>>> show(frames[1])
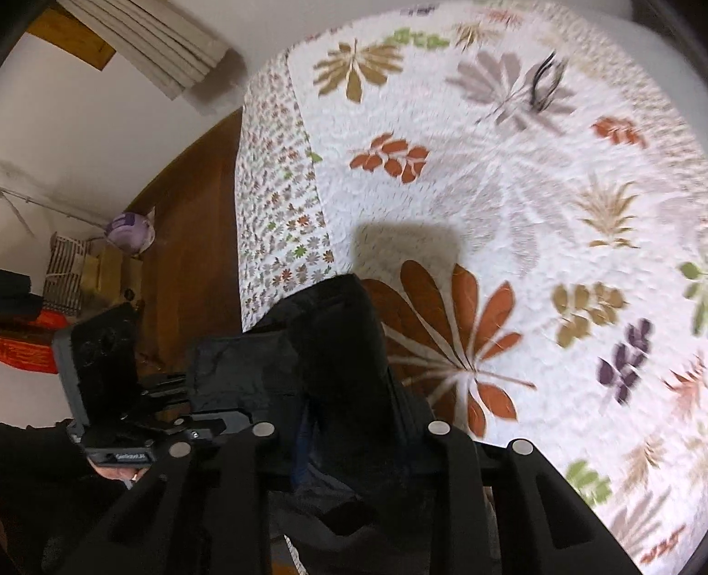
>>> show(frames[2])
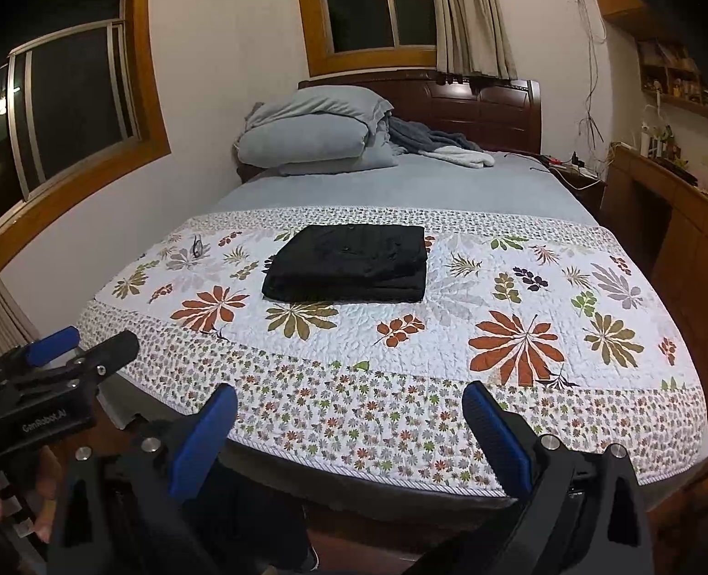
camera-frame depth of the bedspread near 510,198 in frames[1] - 22.7 cm
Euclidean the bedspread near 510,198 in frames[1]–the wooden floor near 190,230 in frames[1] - 132.8 cm
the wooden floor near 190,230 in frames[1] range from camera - 116.0 cm
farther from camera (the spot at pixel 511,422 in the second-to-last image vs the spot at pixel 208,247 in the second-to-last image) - the spot at pixel 208,247 in the second-to-last image
